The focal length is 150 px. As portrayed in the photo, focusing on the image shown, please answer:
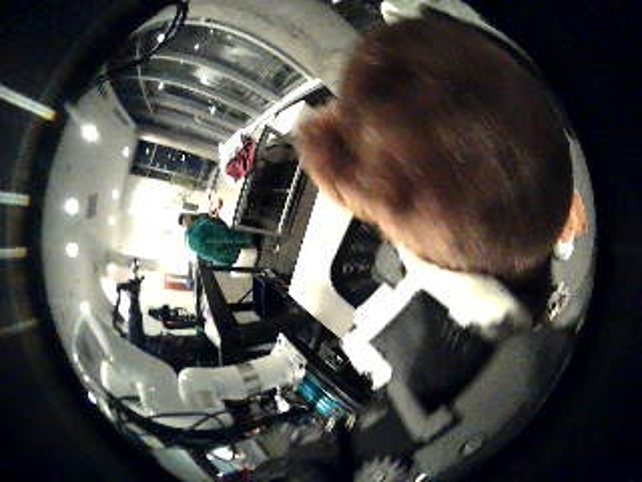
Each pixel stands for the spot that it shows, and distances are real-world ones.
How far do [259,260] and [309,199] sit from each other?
45.31 inches

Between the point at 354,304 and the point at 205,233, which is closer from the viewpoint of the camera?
the point at 354,304

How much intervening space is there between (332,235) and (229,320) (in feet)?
1.931

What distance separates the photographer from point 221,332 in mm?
463

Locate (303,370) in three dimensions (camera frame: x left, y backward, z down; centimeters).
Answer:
(4.1, -34.2, 37.9)

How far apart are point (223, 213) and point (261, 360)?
1.515m

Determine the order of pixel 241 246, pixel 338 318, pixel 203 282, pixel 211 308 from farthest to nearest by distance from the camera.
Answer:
pixel 241 246, pixel 203 282, pixel 211 308, pixel 338 318

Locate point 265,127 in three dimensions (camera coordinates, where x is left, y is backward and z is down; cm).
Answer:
(45.5, -108.9, -95.5)

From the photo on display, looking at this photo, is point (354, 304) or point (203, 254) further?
point (203, 254)

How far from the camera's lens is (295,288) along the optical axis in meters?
0.500

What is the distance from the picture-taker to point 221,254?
161.0 centimetres

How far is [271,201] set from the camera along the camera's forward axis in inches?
80.37

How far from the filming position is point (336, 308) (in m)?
0.387

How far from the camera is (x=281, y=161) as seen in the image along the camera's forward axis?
212.8 centimetres

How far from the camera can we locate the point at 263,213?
2137 millimetres

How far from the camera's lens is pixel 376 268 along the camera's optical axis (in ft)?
1.079

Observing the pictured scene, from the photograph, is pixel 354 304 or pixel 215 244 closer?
pixel 354 304

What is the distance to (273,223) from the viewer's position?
190.5 centimetres

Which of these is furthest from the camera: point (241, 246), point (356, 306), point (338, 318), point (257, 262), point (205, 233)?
point (257, 262)

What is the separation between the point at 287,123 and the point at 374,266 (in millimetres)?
1936

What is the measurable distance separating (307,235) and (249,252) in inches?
66.76

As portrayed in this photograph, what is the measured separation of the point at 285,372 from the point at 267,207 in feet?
6.685

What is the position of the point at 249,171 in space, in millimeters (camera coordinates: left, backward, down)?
(568, -1129, -547)
